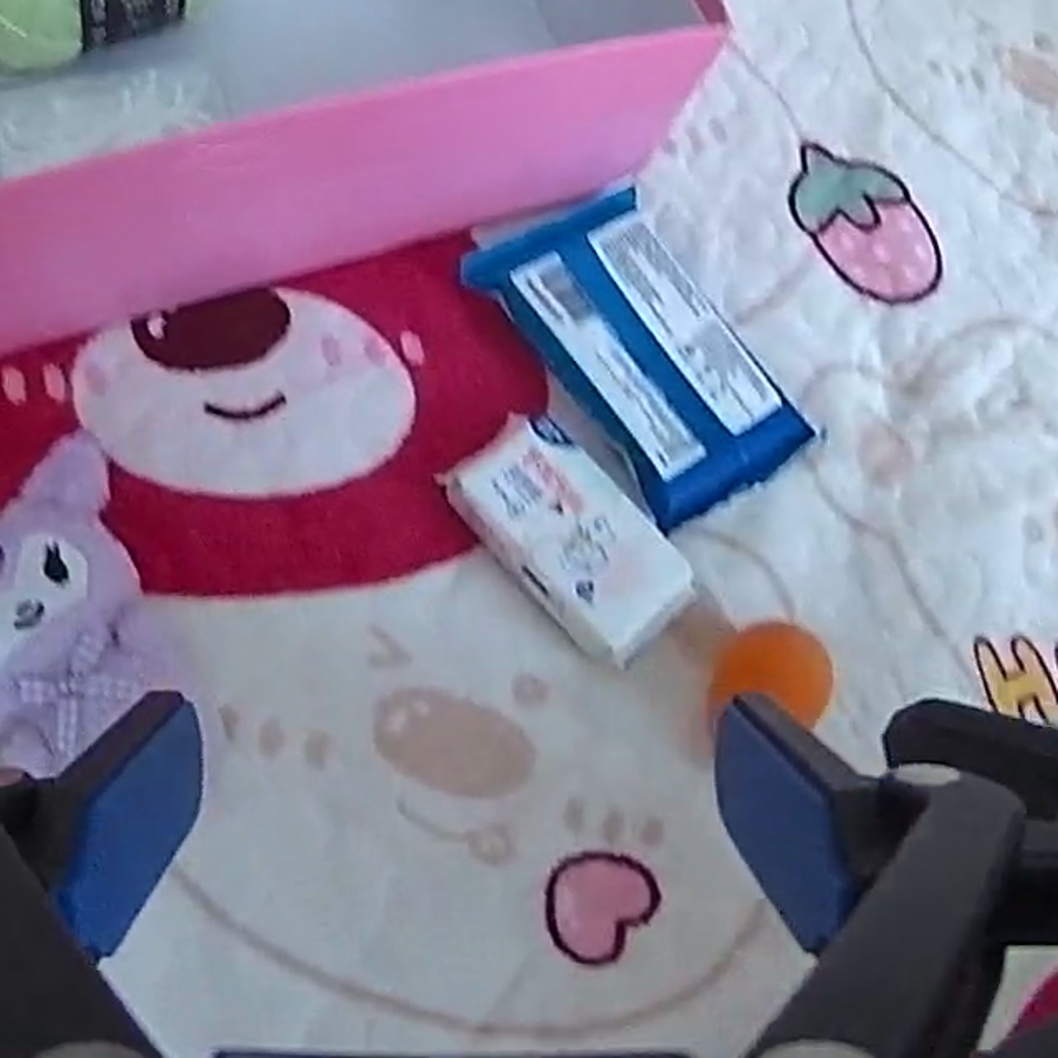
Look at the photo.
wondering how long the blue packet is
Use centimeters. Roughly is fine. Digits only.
12
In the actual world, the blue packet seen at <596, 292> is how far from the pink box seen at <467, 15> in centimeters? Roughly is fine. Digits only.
14
